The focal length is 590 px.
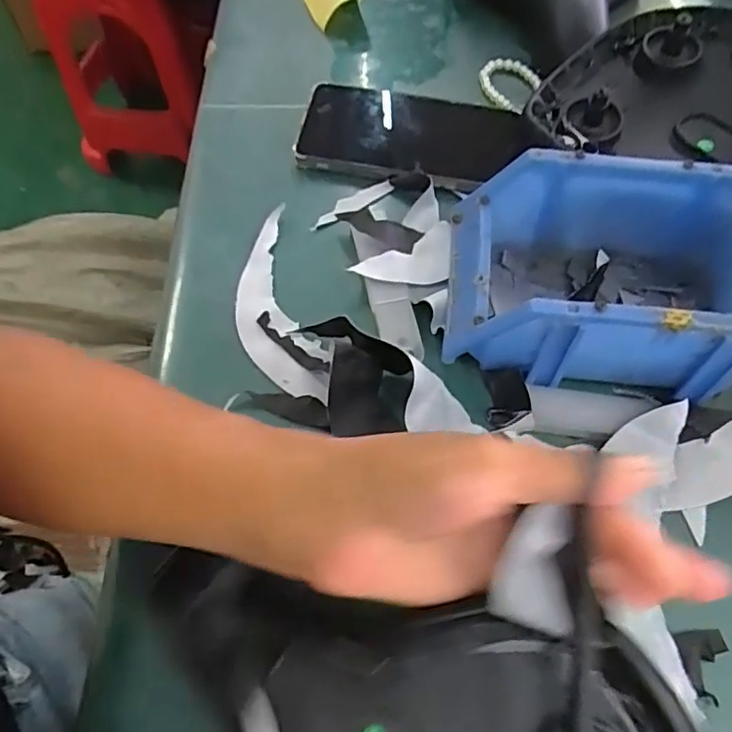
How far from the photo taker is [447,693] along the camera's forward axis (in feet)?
0.72

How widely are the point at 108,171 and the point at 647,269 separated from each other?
1606mm

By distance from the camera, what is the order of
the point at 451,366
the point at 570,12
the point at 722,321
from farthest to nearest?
the point at 570,12
the point at 451,366
the point at 722,321

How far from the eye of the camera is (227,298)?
0.39 m

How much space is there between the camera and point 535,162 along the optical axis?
1.158 feet

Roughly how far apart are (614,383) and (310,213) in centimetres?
23.7

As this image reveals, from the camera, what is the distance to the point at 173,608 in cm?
25.7

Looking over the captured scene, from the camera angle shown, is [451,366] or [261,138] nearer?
[451,366]

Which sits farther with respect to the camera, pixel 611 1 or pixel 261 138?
pixel 611 1

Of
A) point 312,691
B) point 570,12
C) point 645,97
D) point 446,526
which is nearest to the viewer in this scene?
point 446,526

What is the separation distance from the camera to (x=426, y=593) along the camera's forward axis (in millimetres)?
222

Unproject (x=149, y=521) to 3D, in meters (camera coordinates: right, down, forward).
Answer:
(-0.086, 0.063, 0.236)

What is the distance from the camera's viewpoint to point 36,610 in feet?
1.31

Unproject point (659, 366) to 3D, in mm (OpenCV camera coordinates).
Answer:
(169, 1, 336)

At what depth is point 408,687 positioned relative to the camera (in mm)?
221

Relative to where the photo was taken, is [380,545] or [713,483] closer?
[380,545]

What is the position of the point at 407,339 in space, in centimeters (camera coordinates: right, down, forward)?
(2.6, -1.6, 37.1)

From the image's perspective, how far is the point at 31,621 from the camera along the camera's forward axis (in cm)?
39.2

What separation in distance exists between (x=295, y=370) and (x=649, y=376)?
0.692 feet

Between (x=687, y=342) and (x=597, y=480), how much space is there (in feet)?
0.51

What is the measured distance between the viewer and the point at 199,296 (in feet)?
1.29

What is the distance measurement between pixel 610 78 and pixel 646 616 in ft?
1.23

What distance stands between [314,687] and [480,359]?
19.7cm
